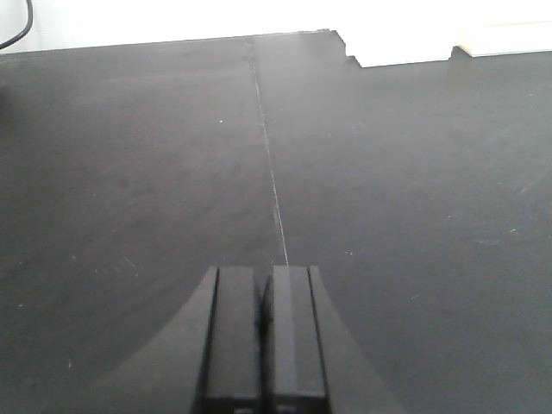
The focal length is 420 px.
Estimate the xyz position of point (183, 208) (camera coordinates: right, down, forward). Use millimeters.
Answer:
(-72, 18, 368)

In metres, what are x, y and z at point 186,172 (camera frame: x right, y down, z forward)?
(-0.077, -0.015, 0.415)

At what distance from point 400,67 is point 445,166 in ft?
0.831

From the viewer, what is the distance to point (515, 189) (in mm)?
363

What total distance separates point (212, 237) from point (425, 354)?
17.0 cm

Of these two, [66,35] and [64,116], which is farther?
[66,35]

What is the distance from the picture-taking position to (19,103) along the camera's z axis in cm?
57.9

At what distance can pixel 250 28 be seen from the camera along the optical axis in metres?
0.795

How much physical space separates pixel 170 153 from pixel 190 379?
39.3 centimetres

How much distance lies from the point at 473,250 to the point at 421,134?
0.171 meters

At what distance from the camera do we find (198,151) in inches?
17.69

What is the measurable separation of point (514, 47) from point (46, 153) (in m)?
0.618

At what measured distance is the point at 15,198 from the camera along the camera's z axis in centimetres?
39.5

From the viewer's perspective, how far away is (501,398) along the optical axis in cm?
22.2

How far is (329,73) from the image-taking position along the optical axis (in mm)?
603

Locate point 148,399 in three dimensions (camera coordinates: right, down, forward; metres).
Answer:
(-0.018, 0.032, 0.065)

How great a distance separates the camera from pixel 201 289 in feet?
0.326

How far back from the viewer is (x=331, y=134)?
458mm

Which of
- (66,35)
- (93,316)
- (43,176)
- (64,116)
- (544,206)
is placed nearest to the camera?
(93,316)

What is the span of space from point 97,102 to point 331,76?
32.0 centimetres

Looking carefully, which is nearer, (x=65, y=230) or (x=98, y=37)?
(x=65, y=230)

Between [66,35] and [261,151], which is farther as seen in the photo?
[66,35]

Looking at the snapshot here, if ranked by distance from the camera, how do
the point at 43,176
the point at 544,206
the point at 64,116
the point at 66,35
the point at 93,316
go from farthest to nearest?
the point at 66,35, the point at 64,116, the point at 43,176, the point at 544,206, the point at 93,316
